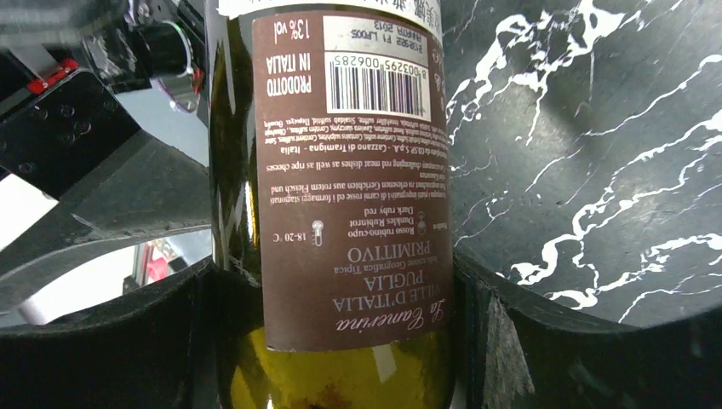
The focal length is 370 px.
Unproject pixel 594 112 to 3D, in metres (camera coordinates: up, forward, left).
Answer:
(0.065, 0.249, -0.159)

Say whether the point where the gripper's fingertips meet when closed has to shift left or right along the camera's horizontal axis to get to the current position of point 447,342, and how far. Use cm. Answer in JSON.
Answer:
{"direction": "right", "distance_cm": 3.2}

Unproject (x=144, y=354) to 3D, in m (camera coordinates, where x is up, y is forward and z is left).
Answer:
(-0.031, 0.077, 0.046)

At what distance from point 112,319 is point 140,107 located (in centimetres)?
62.2

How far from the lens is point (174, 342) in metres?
0.090

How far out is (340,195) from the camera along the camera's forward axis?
8.7 cm

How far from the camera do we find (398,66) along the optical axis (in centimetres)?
9.4

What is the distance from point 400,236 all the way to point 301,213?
0.082 feet

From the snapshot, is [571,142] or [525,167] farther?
[525,167]

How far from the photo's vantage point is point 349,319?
0.086m

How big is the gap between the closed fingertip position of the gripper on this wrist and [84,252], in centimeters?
11.1

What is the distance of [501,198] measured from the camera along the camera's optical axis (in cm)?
31.3

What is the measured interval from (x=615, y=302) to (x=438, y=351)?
271 millimetres

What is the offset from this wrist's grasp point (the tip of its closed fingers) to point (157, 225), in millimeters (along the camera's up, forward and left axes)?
(10, 4, 77)

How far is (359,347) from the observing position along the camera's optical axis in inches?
3.40

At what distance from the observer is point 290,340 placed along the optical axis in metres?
0.086

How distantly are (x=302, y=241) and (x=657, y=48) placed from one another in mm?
253

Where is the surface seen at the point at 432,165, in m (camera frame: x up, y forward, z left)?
(0.012, 0.101, -0.019)

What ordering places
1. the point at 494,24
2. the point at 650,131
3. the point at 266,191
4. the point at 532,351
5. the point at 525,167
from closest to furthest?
the point at 532,351
the point at 266,191
the point at 650,131
the point at 494,24
the point at 525,167

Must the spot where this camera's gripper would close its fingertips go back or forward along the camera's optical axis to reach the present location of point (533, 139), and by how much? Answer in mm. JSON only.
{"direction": "forward", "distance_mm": 129}

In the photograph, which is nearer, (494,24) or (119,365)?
(119,365)

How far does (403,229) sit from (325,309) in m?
0.027

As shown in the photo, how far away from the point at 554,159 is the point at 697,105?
84 millimetres

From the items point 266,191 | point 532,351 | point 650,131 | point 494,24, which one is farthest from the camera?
point 494,24

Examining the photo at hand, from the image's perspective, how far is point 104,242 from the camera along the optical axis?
0.154 metres

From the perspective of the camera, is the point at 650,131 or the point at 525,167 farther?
the point at 525,167

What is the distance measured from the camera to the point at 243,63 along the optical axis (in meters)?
0.091
